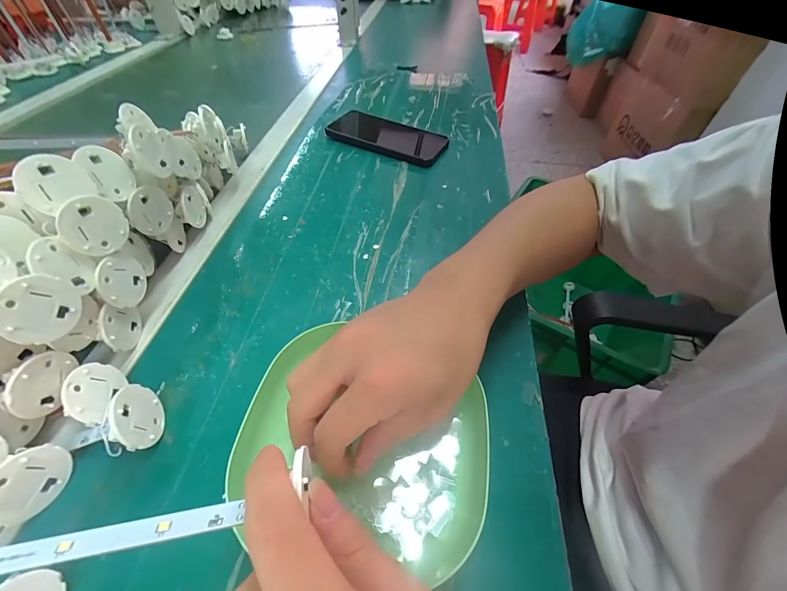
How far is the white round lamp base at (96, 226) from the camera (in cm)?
22.3
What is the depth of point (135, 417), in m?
0.20
